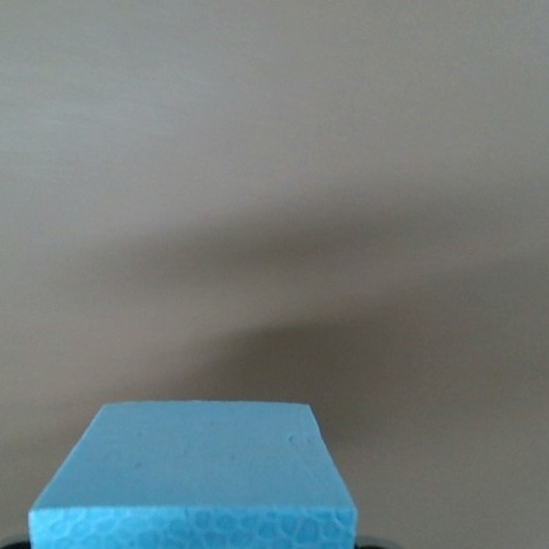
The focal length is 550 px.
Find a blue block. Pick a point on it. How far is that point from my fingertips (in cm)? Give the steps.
Where the fingertips would meet: at (206, 503), depth ≈ 16.4 cm
Blue block: at (190, 513), depth ≈ 10.5 cm
Forward = object depth - fingertip depth = 10.5 - 16.4 = -5.9 cm
Right of the fingertips ≈ 0.1 cm
Down from the fingertips ≈ -2.1 cm
Straight-line distance = √(forward² + right² + down²) = √((-5.9)² + 0.1² + (-2.1)²) = 6.3 cm
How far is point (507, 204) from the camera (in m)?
0.28
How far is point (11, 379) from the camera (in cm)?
28.6
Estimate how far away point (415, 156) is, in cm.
27.3
